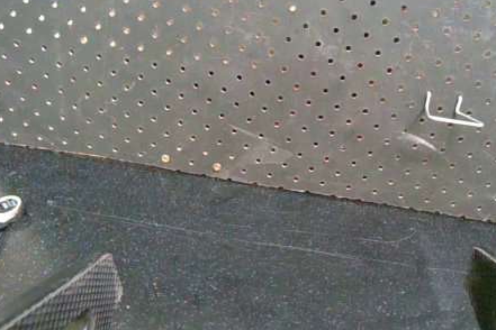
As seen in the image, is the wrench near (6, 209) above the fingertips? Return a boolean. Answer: True
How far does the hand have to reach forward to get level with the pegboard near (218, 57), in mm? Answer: 247 mm
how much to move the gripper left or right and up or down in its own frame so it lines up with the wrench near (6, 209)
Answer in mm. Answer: Left: 241 mm; down: 111 mm
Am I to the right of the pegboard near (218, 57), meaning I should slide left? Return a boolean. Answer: True
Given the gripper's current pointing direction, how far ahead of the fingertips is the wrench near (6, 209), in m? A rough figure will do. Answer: 0.16 m
